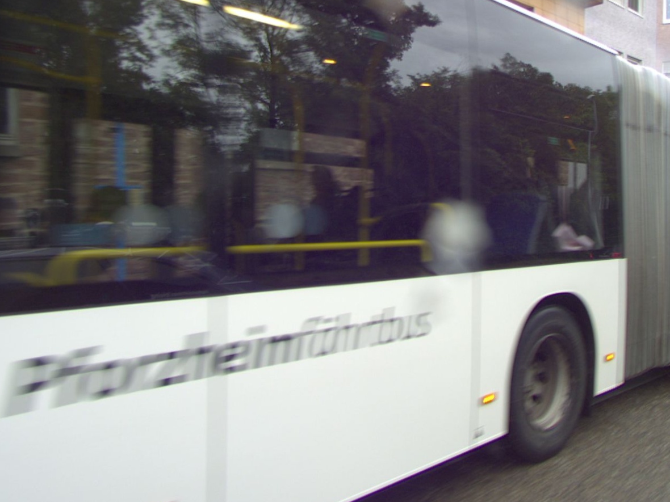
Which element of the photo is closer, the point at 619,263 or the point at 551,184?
the point at 551,184

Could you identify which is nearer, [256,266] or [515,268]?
[515,268]

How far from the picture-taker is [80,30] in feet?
8.37

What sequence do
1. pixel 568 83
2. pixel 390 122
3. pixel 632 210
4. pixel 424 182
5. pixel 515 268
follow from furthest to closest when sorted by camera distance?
pixel 424 182, pixel 390 122, pixel 632 210, pixel 568 83, pixel 515 268

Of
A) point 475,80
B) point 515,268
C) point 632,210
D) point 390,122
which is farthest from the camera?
point 390,122

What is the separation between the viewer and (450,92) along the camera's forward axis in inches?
212

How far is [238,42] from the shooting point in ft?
6.87

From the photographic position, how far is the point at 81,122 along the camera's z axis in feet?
13.4

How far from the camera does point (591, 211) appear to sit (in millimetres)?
4055

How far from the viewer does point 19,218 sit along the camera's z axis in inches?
84.5

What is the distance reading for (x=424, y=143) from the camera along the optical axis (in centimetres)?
605

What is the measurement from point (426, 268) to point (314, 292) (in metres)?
1.54

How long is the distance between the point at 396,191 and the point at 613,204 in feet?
5.58

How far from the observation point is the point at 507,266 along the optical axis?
10.2 feet

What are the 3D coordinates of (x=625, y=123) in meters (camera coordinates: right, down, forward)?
(2.21, -0.93, 4.08)

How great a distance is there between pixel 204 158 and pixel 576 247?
265 cm

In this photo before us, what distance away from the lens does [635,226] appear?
422 centimetres

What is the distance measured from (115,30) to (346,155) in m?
3.09

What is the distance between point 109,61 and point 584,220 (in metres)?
3.49

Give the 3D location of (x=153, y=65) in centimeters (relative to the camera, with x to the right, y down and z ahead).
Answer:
(-124, -123, 393)

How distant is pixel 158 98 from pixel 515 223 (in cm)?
270

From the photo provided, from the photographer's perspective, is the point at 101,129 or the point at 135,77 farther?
the point at 135,77

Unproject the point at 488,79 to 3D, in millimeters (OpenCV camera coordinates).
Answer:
(868, -931, 3076)
